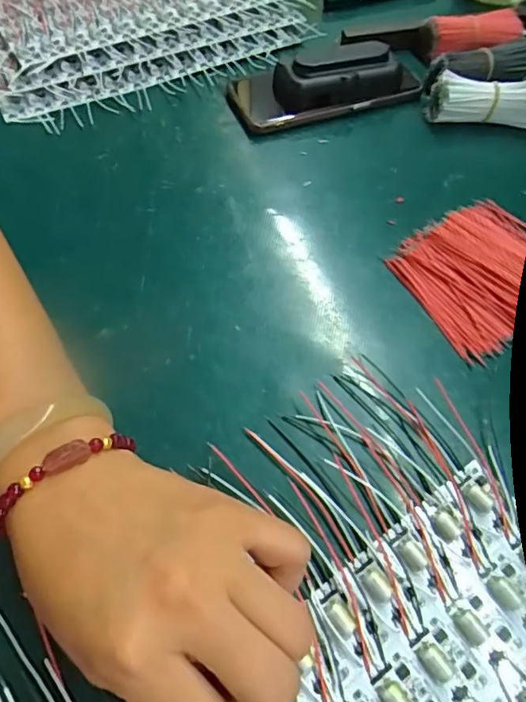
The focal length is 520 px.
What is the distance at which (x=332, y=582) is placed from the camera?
249 mm

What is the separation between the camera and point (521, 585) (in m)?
0.248

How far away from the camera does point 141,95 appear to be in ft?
1.499

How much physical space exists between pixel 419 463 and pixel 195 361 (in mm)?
136

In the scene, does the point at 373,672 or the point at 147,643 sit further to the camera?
the point at 373,672

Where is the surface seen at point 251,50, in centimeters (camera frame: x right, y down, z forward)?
(-1.1, -28.7, 47.9)

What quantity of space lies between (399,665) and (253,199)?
29.7 centimetres

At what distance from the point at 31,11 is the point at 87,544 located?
513 millimetres

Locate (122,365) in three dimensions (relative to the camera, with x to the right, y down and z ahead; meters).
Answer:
(-0.083, 0.008, 0.308)

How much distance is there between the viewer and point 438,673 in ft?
0.740

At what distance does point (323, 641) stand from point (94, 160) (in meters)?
0.363

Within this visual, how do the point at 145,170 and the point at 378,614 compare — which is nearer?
the point at 378,614

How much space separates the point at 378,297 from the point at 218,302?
0.103m

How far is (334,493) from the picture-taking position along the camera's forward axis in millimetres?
272

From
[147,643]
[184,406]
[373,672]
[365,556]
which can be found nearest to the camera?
[147,643]

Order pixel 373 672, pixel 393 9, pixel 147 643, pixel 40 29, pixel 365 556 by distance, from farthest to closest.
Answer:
pixel 393 9, pixel 40 29, pixel 365 556, pixel 373 672, pixel 147 643

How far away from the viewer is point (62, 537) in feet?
0.627

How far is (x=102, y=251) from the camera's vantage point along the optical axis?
35.7 centimetres

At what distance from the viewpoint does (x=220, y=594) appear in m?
0.180

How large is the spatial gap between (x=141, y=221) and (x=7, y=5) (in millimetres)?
304

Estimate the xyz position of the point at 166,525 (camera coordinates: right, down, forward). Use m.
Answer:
(-0.035, 0.062, 0.192)

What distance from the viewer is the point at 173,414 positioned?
0.292 m
